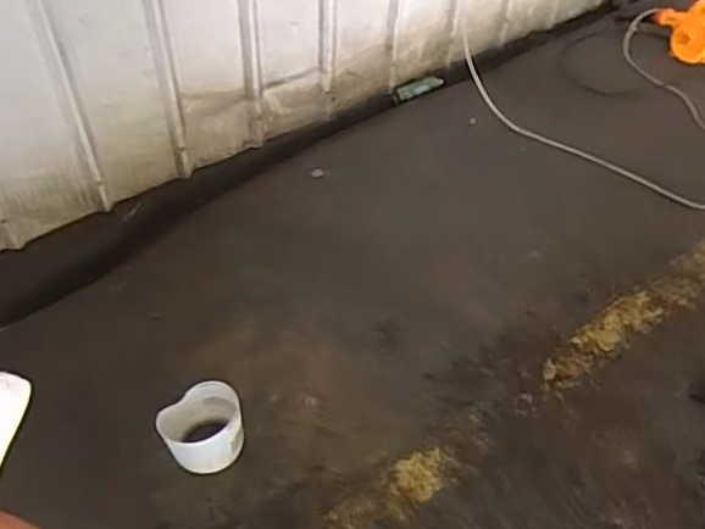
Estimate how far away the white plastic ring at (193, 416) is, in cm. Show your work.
Edges: (200, 382), (199, 474)
True size: about 20.7 cm
Size in the image = sqrt((200 - 199)^2 + (474 - 382)^2) = 92 px
Focal length: about 690 px
Depth = focal length * true size / size in the image = 690 * 20.7 / 92 = 155.2 cm
